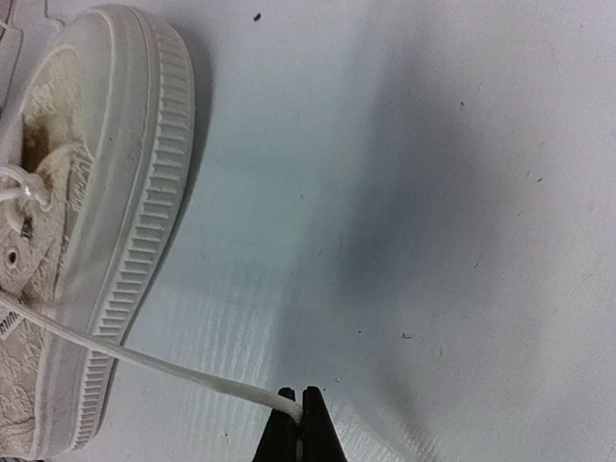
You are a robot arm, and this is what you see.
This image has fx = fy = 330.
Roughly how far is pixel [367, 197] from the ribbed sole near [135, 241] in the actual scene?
9.1 cm

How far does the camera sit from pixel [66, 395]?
11.7 cm

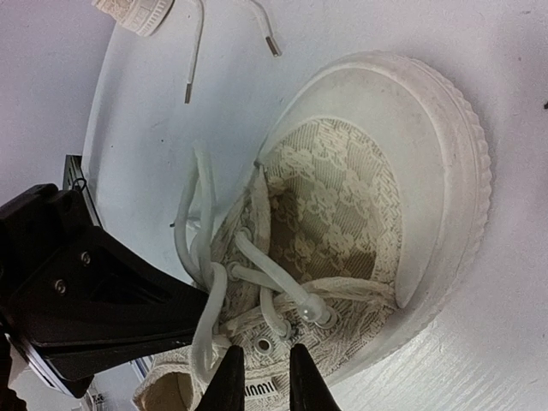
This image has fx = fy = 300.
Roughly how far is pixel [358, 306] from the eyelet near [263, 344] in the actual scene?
4.6 cm

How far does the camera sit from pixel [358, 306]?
8.8 cm

